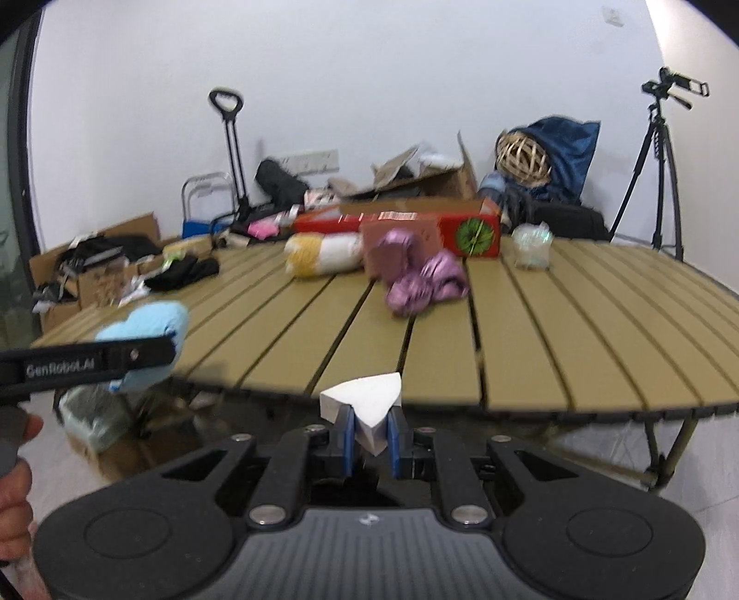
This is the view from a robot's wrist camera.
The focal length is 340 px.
Between point column 335, row 472 and point column 162, row 283, the object deeper in the scene is point column 162, row 283.
Measured from the camera, point column 311, row 87 is 105.6 cm away.
Point column 504, row 252 sits 52.6 cm from the camera.
The z-distance from the camera to point column 554, row 325 is 28.8 cm.
The distance between the lens and point column 258, row 132 is 117.5 cm.
distance from point column 134, row 245 to point column 335, row 472 is roughly 147.3 cm
From the viewpoint of this photo, point column 134, row 245 is 113.2 cm away.
